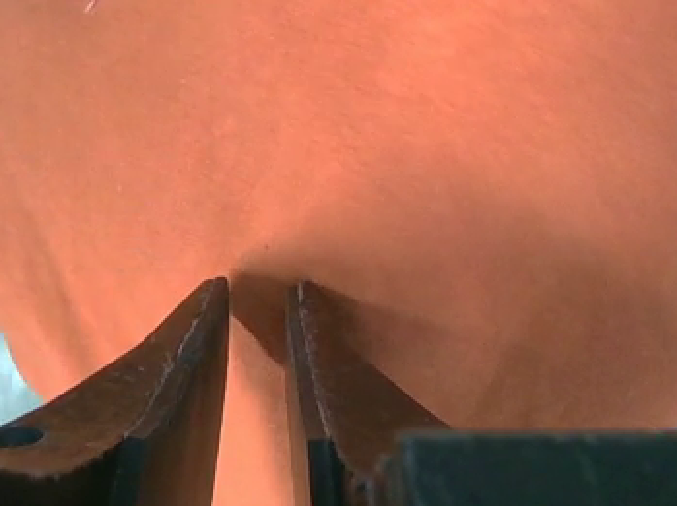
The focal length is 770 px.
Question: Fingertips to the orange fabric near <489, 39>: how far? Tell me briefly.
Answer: The straight-line distance between the gripper tips and the orange fabric near <489, 39> is 0.067 metres.

